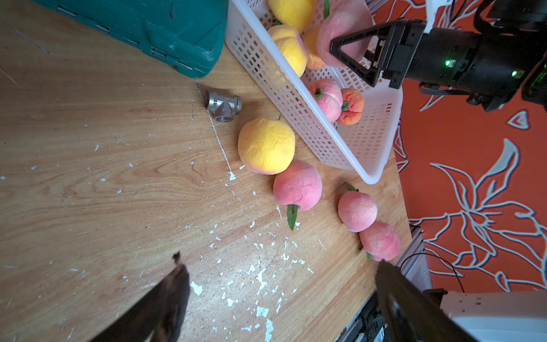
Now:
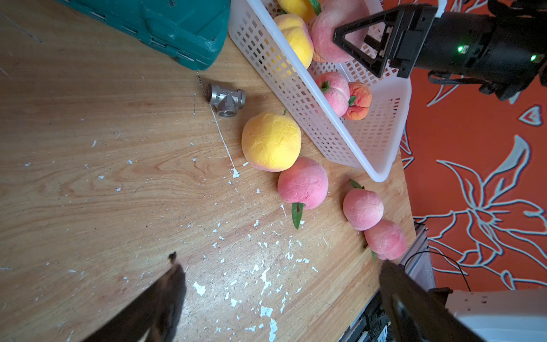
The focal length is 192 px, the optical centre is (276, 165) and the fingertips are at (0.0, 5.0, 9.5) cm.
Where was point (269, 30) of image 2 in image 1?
[263, 40]
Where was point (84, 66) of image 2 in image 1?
[88, 75]
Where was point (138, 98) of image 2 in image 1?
[139, 104]
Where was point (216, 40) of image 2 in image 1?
[213, 50]
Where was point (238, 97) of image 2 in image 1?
[234, 103]
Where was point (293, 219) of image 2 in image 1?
[288, 220]
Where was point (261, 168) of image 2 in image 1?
[257, 170]
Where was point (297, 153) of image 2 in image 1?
[291, 156]
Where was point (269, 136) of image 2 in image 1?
[264, 140]
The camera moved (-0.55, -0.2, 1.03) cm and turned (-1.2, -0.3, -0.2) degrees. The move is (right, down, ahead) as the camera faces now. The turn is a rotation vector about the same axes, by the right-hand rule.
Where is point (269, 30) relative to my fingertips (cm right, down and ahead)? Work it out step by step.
In image 1: (263, 40)
Lens distortion: small
Corrected for the turn = (263, 40) rotated by (1.2, 0.3, 0.2) degrees = (264, 34)
Parallax in x = 264 - 269 = -5 px, too small to triangulate
Depth by eye ~ 19.5 cm
Right of the camera ~ -0.7 cm
Down from the camera ~ -12.9 cm
From the fingertips = (right, down, depth) - fingertips = (-0.7, -12.9, 19.5) - (0.0, 5.0, 9.5) = (-0.7, -17.9, 10.0) cm
Would the fingertips close on that exact spot? no
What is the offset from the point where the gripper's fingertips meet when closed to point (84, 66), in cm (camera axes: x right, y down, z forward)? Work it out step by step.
In image 1: (88, 75)
Lens distortion: small
Corrected for the turn = (88, 75) rotated by (1.2, 0.3, 0.2) degrees = (88, 70)
Parallax in x = 88 - 84 = 4 px, too small to triangulate
Depth by eye ~ 18.7 cm
Right of the camera ~ -18.8 cm
Down from the camera ~ -9.0 cm
From the fingertips = (right, down, depth) - fingertips = (-18.8, -9.0, 18.7) - (0.0, 5.0, 9.5) = (-18.8, -14.0, 9.2) cm
Would the fingertips close on that exact spot? no
